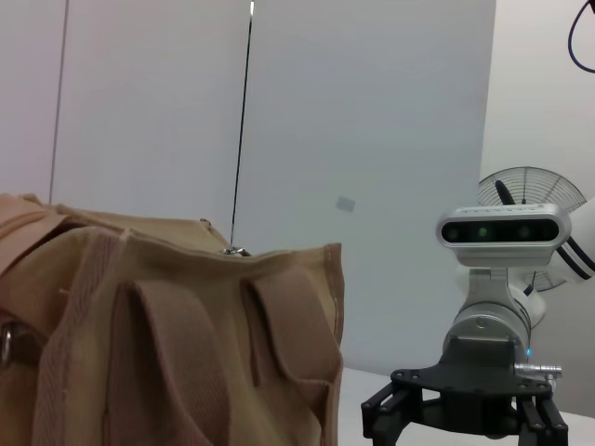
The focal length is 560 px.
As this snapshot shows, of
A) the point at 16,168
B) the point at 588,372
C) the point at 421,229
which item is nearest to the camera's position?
the point at 16,168

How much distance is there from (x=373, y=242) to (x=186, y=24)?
0.446 metres

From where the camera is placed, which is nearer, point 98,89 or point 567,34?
point 98,89

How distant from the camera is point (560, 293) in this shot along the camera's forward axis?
2.008 m

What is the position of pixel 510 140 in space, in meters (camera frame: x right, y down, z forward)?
(0.849, -0.329, 2.208)

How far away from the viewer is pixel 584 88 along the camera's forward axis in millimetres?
2118

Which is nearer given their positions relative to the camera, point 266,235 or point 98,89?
point 98,89

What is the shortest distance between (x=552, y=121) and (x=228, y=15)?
5.397ft

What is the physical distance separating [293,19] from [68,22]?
1.480 ft

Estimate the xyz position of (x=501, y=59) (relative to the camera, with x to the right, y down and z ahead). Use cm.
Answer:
(80.8, -63.8, 219.7)

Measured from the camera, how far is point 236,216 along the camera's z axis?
3.351ft

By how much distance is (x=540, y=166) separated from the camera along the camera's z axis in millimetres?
2187

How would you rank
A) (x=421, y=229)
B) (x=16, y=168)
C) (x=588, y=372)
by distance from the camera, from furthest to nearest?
(x=588, y=372), (x=421, y=229), (x=16, y=168)

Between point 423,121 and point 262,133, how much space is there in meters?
0.277

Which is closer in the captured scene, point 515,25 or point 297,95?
point 297,95

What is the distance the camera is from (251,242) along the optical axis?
39.85 inches

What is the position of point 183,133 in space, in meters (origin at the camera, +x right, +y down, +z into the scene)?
(-0.160, -0.137, 0.844)

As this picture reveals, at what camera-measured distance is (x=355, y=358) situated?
3.145 ft

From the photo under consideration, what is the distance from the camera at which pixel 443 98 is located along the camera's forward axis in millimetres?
893

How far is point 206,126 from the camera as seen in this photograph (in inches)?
35.62

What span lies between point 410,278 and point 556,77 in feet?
5.221

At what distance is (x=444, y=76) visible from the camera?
35.04 inches

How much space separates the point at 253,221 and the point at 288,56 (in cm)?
29.3
